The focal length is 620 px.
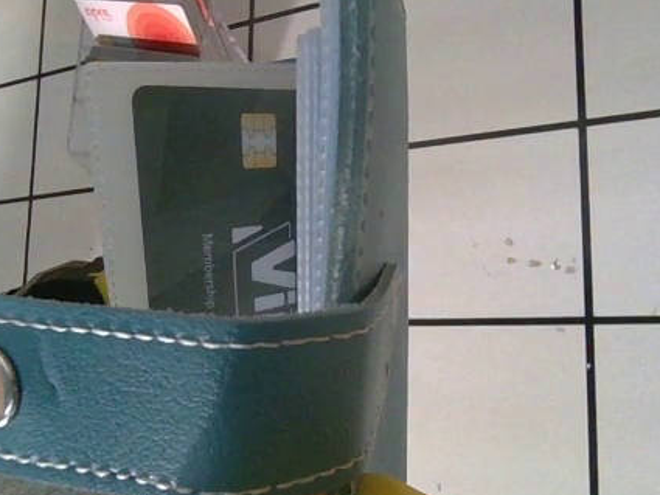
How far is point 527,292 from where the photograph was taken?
0.312 metres

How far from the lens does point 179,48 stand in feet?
1.186

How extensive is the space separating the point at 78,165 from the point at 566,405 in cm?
37.5

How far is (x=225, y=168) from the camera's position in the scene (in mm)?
142

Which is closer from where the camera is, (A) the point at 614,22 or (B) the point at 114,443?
(B) the point at 114,443

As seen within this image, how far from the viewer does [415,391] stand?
0.327m

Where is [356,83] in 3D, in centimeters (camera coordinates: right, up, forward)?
(0.4, 2.3, 8.7)

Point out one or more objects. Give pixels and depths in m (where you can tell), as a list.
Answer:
- small clear plastic box (140, 19)
- dark grey credit card (208, 190): 0.143 m
- card holder (373, 96): 0.089 m

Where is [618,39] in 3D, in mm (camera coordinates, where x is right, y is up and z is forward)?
(145, 104, 315)

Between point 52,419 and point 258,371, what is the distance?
23 millimetres

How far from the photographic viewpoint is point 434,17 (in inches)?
14.16

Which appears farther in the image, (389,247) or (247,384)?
(389,247)

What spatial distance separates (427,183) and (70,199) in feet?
0.900

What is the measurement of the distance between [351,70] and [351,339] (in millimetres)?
40

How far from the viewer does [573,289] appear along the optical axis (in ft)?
0.995

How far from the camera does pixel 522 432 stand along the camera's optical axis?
0.988ft

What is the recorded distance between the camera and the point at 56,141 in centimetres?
47.6
